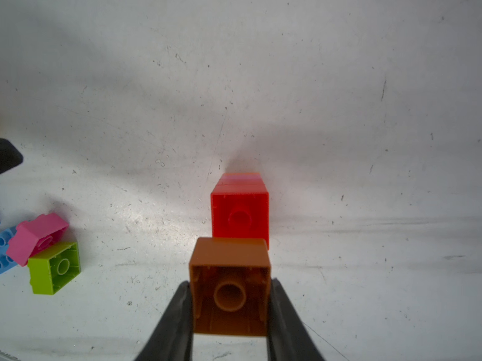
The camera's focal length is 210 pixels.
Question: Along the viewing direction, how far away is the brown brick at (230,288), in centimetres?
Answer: 8.9 centimetres

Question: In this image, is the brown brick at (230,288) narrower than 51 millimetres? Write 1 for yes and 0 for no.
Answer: 1

